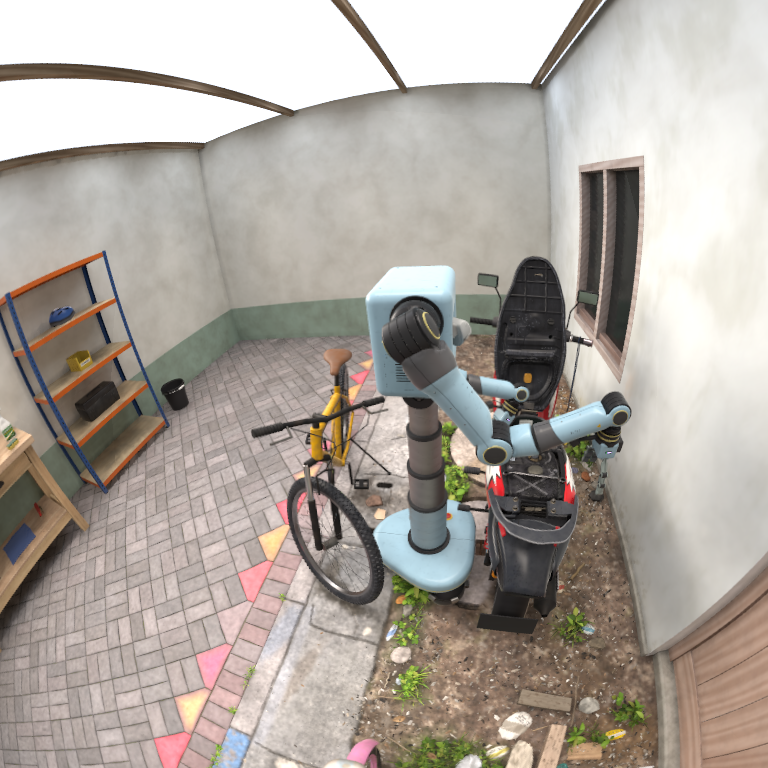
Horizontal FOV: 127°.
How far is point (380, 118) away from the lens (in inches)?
115.06

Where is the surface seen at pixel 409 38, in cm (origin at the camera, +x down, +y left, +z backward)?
(-244.4, -18.0, -158.0)

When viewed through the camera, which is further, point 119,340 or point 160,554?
point 119,340

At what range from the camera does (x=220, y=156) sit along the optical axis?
11.162 feet

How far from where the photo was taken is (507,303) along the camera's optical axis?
1532 millimetres

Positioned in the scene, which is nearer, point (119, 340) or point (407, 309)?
point (407, 309)

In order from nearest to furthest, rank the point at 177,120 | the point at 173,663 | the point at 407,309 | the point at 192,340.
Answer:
the point at 407,309, the point at 173,663, the point at 177,120, the point at 192,340

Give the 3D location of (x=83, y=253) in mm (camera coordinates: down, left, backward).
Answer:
(-1207, 2779, -2194)

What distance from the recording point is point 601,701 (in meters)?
0.798

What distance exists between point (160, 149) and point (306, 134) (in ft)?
5.795

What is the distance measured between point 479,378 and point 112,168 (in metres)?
3.909

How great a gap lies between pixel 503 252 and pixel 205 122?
140.90 inches

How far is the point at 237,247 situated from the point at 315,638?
4.360 m

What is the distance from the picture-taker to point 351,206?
11.546 feet

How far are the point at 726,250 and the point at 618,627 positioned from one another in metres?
1.632

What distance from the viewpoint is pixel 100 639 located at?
1.114 m

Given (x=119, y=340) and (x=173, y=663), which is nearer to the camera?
(x=173, y=663)

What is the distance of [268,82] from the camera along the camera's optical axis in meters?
2.061

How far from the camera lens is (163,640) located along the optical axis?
1207mm

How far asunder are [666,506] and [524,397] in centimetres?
87.2

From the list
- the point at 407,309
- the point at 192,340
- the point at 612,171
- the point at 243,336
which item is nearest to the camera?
the point at 407,309

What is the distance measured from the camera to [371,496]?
2.042m

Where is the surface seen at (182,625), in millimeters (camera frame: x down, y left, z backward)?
(1281, 1069, -1307)
